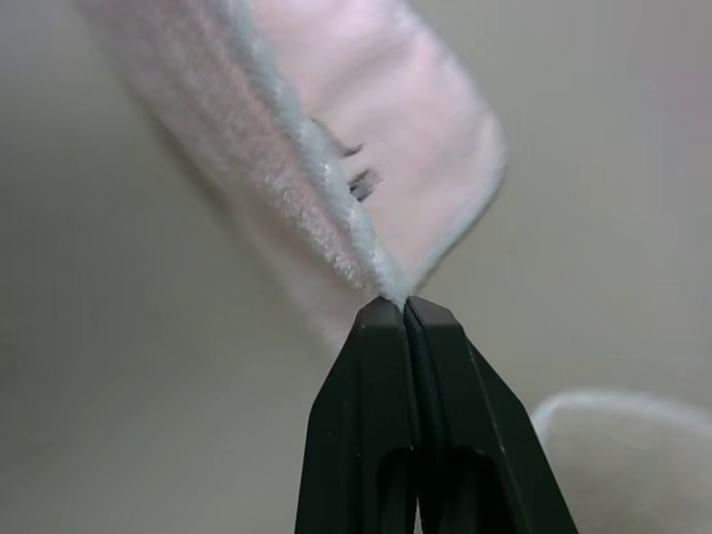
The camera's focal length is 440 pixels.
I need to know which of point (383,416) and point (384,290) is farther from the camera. Point (384,290).
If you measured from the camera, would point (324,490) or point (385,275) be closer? Point (324,490).
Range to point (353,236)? 10.3 cm.
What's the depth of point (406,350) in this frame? 7.4 cm.
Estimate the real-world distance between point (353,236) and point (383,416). 5.0 cm.
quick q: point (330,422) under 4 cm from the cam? No.
